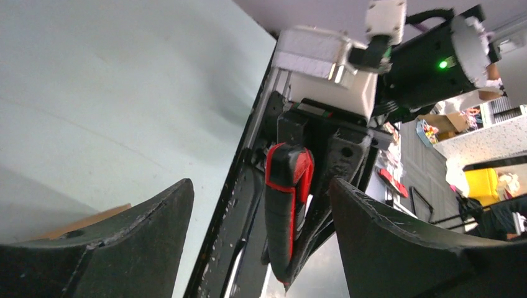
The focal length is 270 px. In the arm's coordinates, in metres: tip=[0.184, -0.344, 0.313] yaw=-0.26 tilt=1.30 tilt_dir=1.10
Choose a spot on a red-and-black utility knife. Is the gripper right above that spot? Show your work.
Red-and-black utility knife: at (289, 164)
Spot straight below the gripper: (261, 181)
Offset right in the image ≈ 0.002 m
Offset up in the image ≈ 0.006 m
Image right, in the arm's axes = (cos(yaw), sin(yaw)) = (cos(-0.26), sin(-0.26)) = (0.966, -0.257)
Image up, in the arm's axes = (-sin(yaw), cos(yaw)) = (0.257, 0.966)
Move = offset right · image right + offset up · image up = 0.002 · (0.966, -0.257) + 0.006 · (0.257, 0.966) = (0.003, 0.005) m
Goal = tip + move = (0.184, -0.344) + (0.003, 0.005) = (0.187, -0.339) m
Length of the move = √(0.003² + 0.005²) = 0.006 m
Lined up (within 0.02 m)? 0.006 < 0.02, so yes
